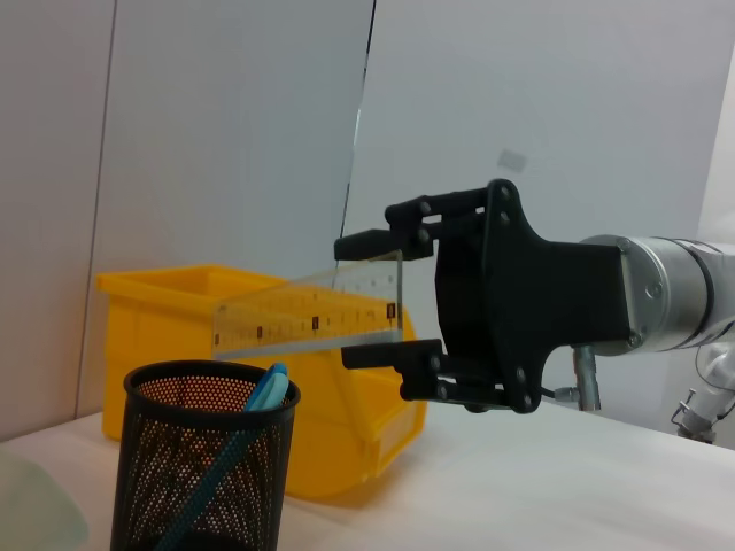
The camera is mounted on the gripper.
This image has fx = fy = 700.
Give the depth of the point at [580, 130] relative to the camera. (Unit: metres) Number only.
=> 0.79
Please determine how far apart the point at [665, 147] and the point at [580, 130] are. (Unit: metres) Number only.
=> 0.09
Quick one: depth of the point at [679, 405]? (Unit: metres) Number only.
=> 2.14
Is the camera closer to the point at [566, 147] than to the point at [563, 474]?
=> no
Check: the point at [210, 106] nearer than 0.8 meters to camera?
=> yes
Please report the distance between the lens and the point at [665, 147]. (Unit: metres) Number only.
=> 0.76
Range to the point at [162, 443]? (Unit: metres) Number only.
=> 0.31
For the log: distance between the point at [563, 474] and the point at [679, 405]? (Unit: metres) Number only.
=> 1.77
